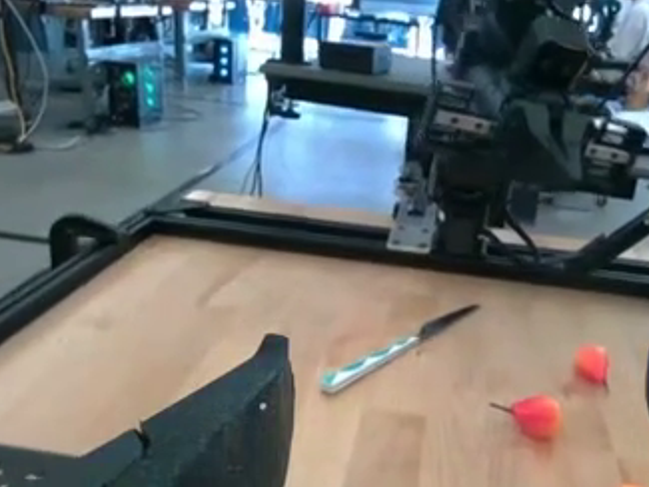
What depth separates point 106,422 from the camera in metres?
0.47

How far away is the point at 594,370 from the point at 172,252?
46.6 cm

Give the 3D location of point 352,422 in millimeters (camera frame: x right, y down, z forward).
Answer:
(22, 131, 472)

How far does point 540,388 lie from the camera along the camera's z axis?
20.52 inches

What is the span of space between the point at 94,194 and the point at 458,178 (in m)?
3.17

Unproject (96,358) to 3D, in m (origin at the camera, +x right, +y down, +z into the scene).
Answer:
(-0.179, 0.092, 0.541)

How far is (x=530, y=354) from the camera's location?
57.0cm

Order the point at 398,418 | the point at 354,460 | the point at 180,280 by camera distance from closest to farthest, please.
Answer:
the point at 354,460 → the point at 398,418 → the point at 180,280

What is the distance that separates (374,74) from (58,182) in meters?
2.93

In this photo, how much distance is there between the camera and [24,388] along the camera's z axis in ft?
1.64

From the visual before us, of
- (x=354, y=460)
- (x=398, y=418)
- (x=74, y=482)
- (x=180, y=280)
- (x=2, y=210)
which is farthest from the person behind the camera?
(x=2, y=210)

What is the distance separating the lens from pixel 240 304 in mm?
642

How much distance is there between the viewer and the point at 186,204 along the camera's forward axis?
85.8cm

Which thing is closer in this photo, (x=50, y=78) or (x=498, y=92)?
(x=498, y=92)

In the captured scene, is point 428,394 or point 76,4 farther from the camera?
point 76,4

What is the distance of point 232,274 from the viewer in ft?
2.32

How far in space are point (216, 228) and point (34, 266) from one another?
86.04 inches

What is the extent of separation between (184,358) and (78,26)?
4.86 m

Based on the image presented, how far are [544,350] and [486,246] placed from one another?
0.647 feet

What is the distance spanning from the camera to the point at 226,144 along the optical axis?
4.72 m

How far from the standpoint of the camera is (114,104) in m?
5.10

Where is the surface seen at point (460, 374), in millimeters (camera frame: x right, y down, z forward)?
(116, 111, 538)
